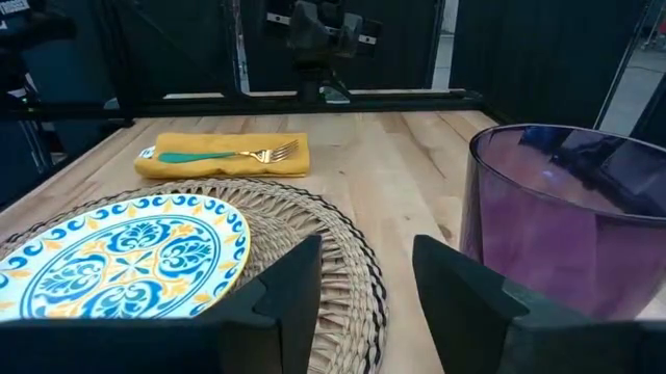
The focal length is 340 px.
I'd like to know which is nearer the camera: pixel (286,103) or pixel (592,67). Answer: Pixel (286,103) is nearer.
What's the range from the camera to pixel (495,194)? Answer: Pixel (495,194) sits about 0.137 m away.
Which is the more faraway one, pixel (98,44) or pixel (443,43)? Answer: Pixel (443,43) is more distant.
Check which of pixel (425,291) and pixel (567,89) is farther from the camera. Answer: Pixel (567,89) is the farther one.
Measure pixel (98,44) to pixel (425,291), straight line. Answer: ~0.727 m
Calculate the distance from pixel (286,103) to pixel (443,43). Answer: My estimate is 1.149 m.
